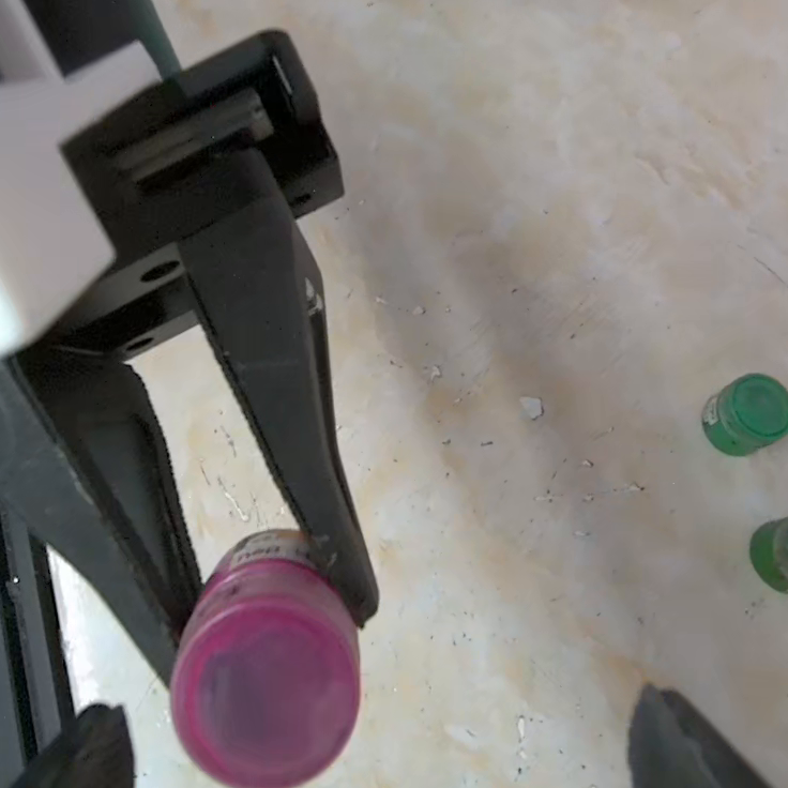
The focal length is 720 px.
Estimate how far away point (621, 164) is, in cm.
45.6
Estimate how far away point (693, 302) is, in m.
0.422
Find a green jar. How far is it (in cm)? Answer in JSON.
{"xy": [748, 415], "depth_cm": 36.1}
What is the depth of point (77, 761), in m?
0.083
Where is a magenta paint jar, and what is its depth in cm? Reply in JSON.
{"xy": [270, 638], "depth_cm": 12.5}
